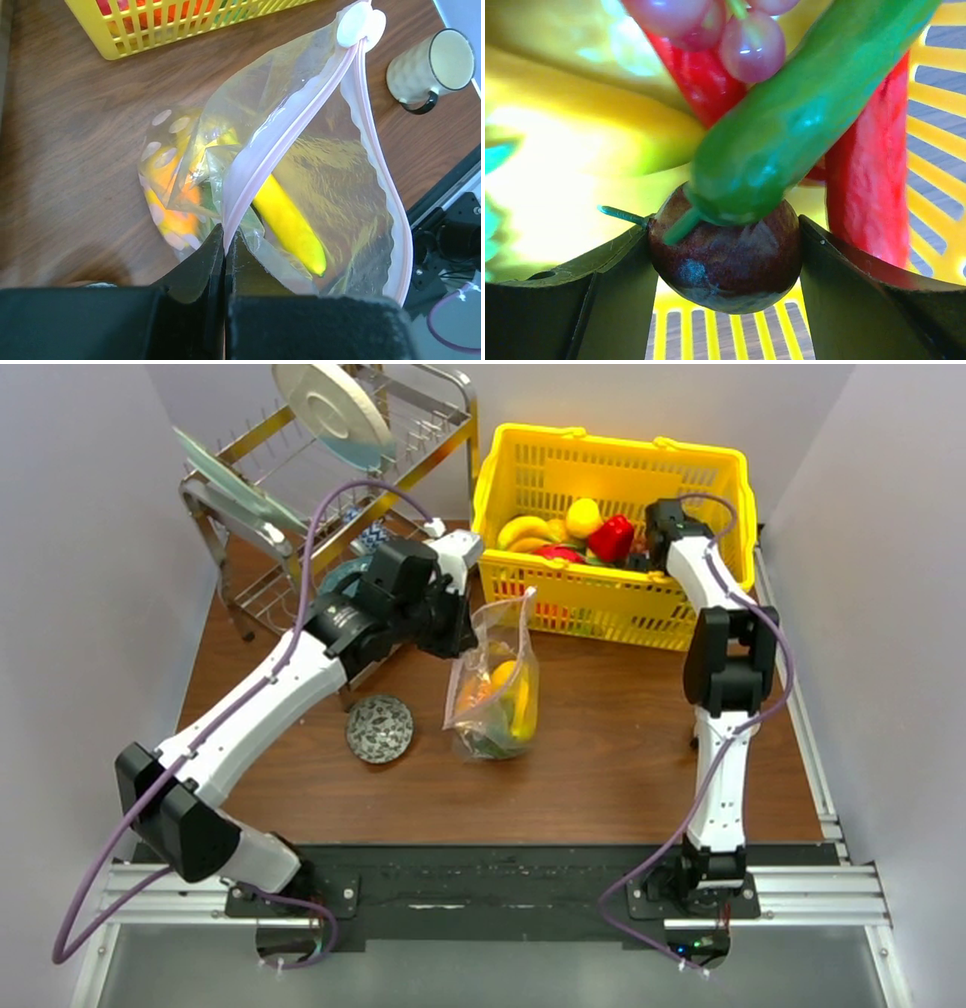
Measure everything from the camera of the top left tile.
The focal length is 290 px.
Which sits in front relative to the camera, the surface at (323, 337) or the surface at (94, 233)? surface at (323, 337)
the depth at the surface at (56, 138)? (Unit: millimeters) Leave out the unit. 337
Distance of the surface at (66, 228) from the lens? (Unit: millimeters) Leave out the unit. 338
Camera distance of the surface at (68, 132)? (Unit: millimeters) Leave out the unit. 341
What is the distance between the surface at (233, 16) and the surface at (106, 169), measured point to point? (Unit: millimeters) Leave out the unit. 250
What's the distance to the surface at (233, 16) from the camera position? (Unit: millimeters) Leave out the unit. 372
